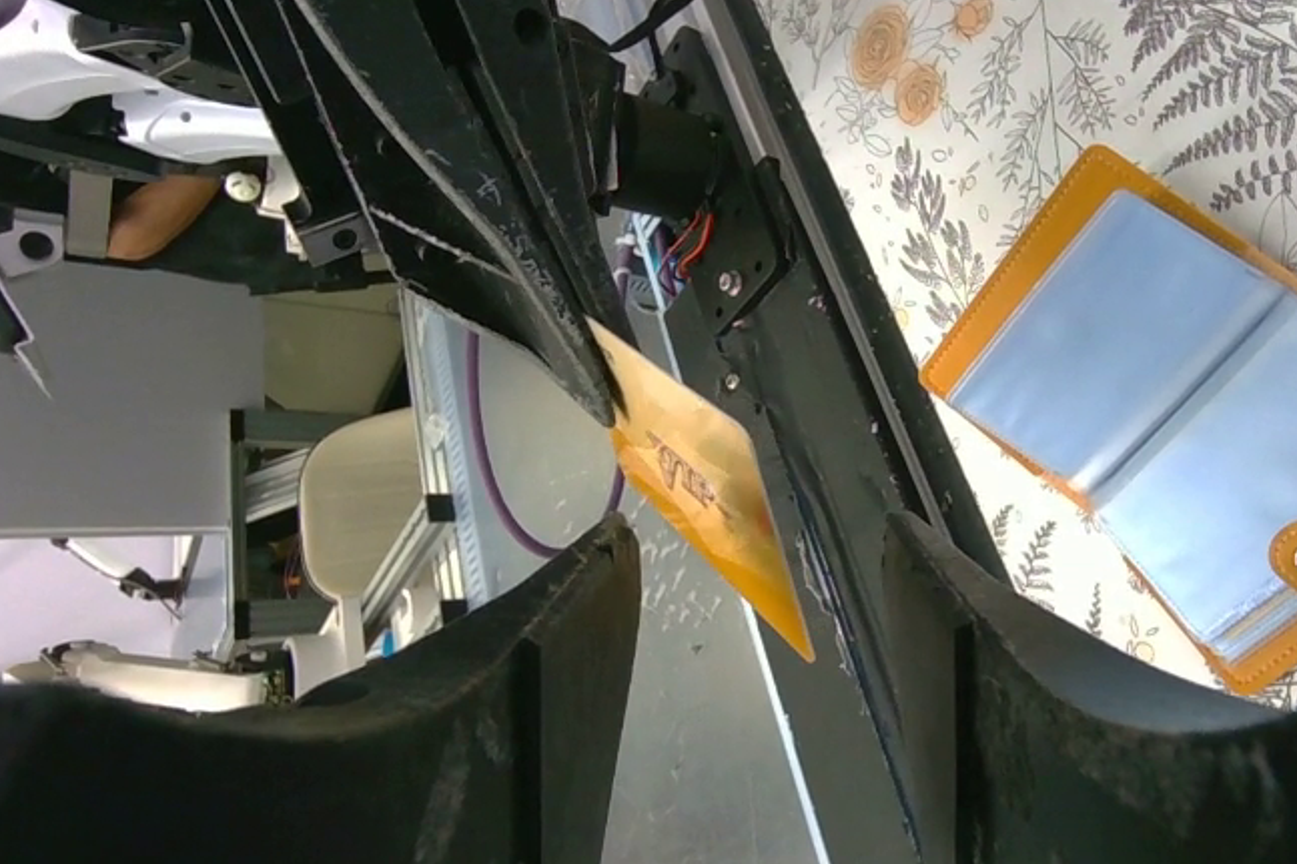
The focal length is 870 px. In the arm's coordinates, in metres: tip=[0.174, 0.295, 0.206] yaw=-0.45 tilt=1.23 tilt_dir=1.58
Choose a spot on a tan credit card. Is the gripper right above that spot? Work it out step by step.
Tan credit card: pixel (684, 446)
Going straight down, the gripper lands at: (1238, 524)
Gap right in the image ≈ -0.020 m
Gap up in the image ≈ 0.015 m
Image right, in the arm's axes = (cos(yaw), sin(yaw)) = (cos(-0.45), sin(-0.45)) = (0.900, -0.435)
Image up, in the arm's axes = (-sin(yaw), cos(yaw)) = (0.435, 0.900)
Move = gap right * image right + gap up * image up = -0.020 * (0.900, -0.435) + 0.015 * (0.435, 0.900) = (-0.011, 0.022) m
New position = tip + move = (0.174, 0.295) + (-0.011, 0.022) = (0.163, 0.317) m
Length of the move = sqrt((-0.011)^2 + 0.022^2) = 0.025 m
Lined up (within 0.02 m)? 0.025 >= 0.02, so no
